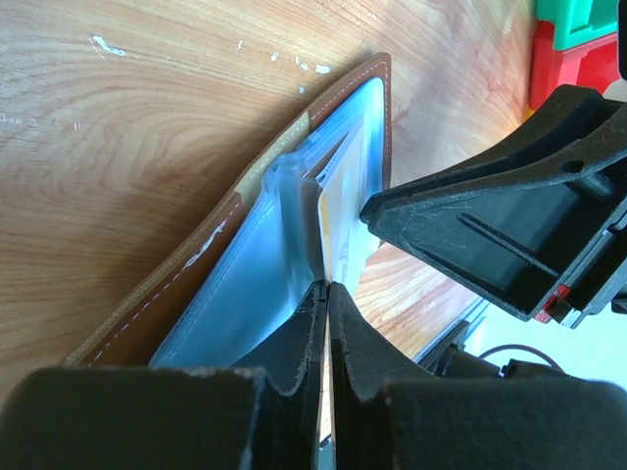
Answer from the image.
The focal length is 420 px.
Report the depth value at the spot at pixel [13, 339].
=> 3.7 in
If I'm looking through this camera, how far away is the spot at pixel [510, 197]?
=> 6.6 in
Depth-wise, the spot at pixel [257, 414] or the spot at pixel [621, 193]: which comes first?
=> the spot at pixel [257, 414]
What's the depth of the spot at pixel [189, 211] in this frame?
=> 4.8 in
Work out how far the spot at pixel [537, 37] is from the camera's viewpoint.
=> 15.3 in
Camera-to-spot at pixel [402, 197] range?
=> 6.6 in
